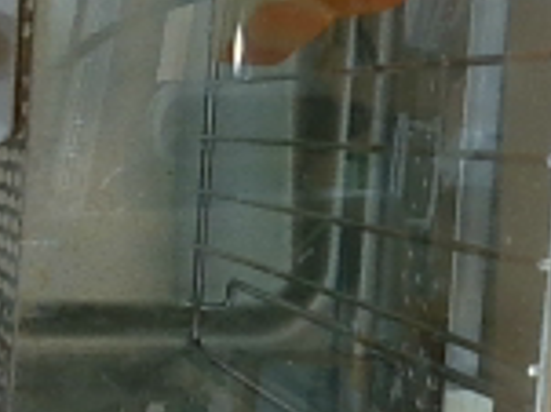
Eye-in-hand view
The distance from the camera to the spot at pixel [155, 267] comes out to 0.383 meters.
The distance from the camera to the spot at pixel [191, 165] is 0.384 meters.
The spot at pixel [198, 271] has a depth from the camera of 0.387 meters.
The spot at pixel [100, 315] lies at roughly 0.378 meters from the camera.
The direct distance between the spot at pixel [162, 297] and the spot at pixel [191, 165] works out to 0.046 meters.
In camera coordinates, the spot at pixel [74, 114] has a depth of 0.375 meters.
